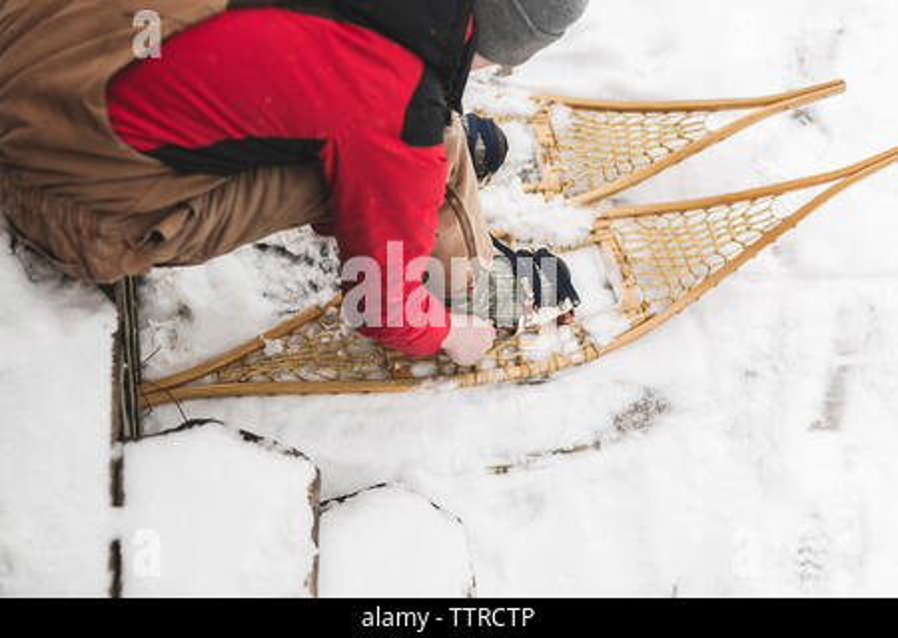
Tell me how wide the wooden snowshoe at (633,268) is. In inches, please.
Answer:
10.5 in
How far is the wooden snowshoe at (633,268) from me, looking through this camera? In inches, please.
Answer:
81.2 in
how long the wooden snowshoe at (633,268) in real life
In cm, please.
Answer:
152.6 cm
